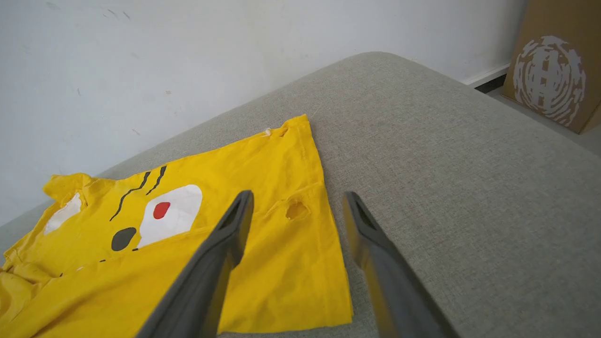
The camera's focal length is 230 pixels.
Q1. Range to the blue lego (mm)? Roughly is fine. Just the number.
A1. Blue lego not visible

Q2. Locate the garment and estimate the distance from the camera (mm).
A2. (x=262, y=187), 246 mm

Q3. Of point (x=262, y=282) and point (x=74, y=31), which has the smaller depth?
A3. point (x=262, y=282)

Q4. If I drew a straight line from point (x=204, y=86) to the brown cardboard box near (x=550, y=79), how long would it be (mm)? Roughly is fine. Just the number.
A4. 872

